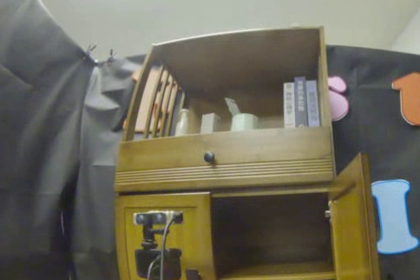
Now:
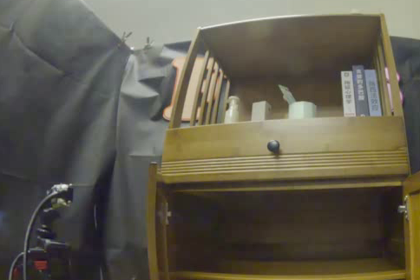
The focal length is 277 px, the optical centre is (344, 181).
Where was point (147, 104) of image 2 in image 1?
[109, 116]
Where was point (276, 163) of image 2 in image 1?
[214, 172]
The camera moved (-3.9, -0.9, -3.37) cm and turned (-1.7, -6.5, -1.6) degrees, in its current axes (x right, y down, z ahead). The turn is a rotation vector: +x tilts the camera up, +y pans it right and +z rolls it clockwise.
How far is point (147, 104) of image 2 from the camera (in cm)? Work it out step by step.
In image 1: (109, 116)
Lens distortion: too large to triangulate
Estimated depth ≈ 73.9 cm
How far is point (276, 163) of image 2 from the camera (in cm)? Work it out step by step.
In image 1: (214, 172)
Lens distortion: too large to triangulate
Estimated depth ≈ 47.8 cm
